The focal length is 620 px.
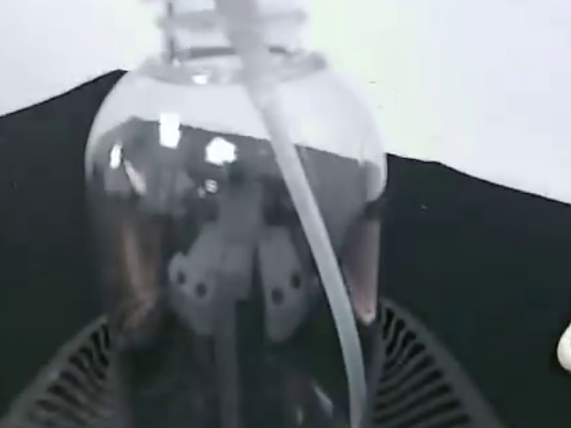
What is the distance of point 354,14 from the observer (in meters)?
0.397

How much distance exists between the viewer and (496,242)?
0.287 meters

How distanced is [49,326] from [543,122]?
0.910ft

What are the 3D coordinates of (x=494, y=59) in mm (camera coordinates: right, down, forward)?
(120, -89, 354)

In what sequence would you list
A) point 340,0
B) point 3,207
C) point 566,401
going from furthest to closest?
point 340,0 → point 3,207 → point 566,401

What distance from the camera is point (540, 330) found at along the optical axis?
0.234m

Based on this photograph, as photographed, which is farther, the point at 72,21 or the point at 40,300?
the point at 72,21

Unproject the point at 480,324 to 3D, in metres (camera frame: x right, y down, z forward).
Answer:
(0.074, 0.042, 0.236)

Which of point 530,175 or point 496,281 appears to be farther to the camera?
point 530,175

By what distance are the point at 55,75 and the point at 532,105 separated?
0.507 metres

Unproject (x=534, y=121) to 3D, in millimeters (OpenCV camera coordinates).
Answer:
(142, -53, 352)

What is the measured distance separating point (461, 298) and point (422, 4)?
197 millimetres

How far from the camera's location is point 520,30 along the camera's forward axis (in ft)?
1.110

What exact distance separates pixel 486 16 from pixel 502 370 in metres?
0.214

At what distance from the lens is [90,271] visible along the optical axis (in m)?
0.264

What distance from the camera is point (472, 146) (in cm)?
38.0

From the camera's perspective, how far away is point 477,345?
0.226 meters

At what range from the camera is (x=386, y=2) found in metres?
0.379

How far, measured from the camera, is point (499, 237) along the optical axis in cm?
29.2

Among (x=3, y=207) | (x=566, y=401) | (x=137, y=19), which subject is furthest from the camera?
(x=137, y=19)

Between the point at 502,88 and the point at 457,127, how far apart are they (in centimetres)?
3.6

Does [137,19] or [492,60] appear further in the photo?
[137,19]

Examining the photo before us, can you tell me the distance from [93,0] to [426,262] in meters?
0.432
